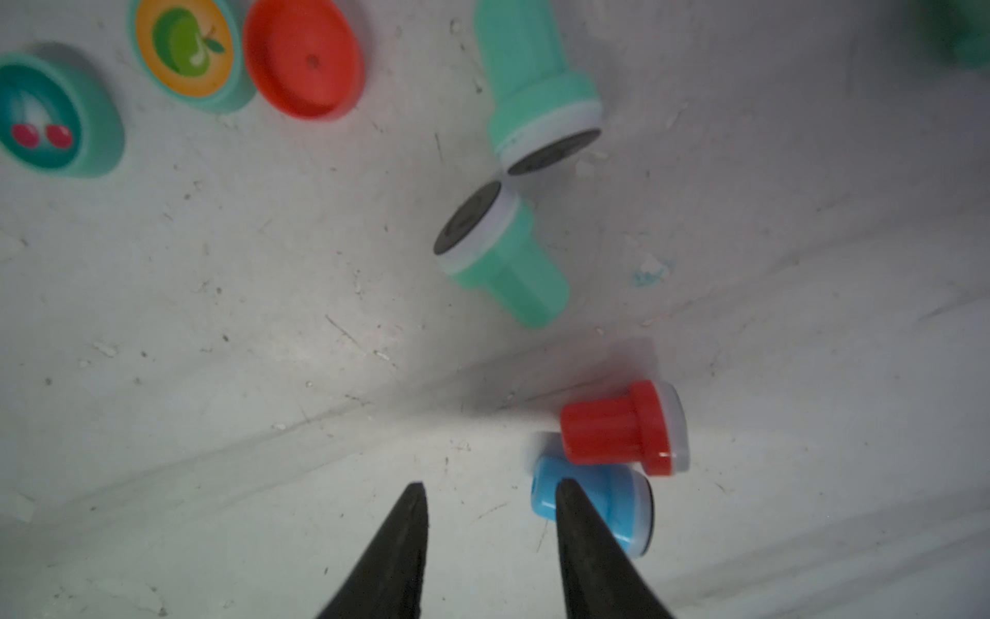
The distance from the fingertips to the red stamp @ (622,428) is 43 mm.
